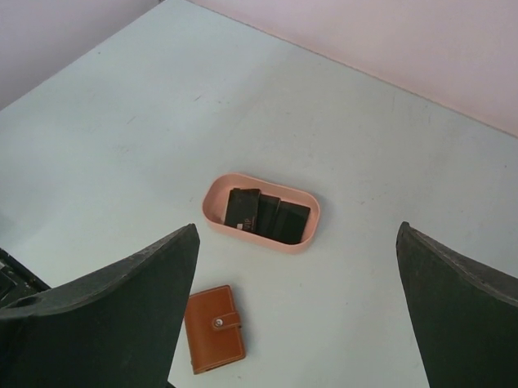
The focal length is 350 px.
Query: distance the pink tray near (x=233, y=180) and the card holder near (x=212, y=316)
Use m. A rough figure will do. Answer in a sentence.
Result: The actual distance between the pink tray near (x=233, y=180) and the card holder near (x=212, y=316) is close to 0.24 m.
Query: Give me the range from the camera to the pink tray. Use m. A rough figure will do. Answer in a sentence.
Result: Seen from the camera, the pink tray lies at a depth of 0.62 m.
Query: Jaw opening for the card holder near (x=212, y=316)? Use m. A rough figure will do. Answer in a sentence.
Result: The physical width of the card holder near (x=212, y=316) comes out to 0.07 m.
